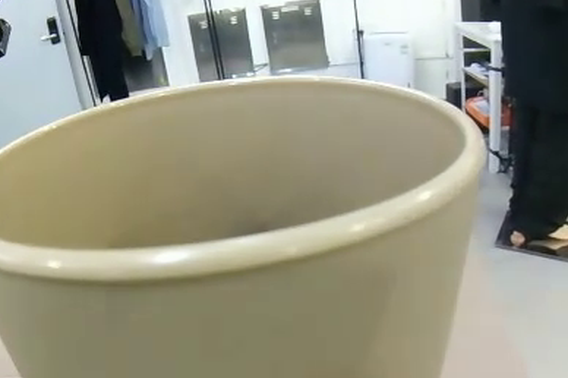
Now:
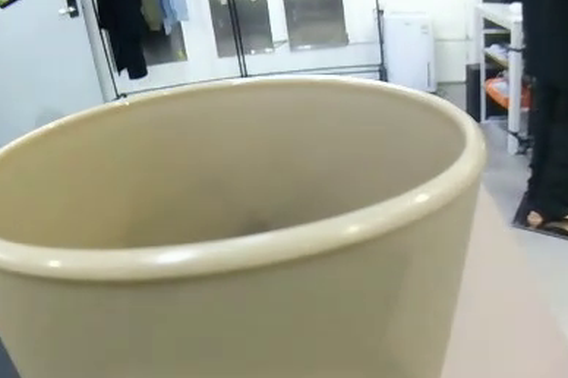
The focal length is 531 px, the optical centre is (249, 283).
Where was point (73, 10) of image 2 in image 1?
[55, 37]
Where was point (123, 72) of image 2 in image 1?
[105, 99]
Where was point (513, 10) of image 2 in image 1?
[492, 29]
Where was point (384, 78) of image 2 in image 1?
hidden
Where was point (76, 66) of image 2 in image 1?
[59, 93]
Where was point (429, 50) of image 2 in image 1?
[409, 70]
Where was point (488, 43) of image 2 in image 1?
[467, 62]
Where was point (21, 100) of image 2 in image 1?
[4, 127]
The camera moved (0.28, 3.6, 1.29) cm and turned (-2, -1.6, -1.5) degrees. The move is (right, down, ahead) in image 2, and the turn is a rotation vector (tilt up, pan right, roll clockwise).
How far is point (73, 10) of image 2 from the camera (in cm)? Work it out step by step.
In image 1: (55, 37)
Lens distortion: too large to triangulate
Depth by eye ≈ 346.6 cm
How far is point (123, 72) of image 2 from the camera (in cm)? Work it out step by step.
In image 1: (105, 99)
Lens distortion: too large to triangulate
Depth by eye ≈ 372.2 cm
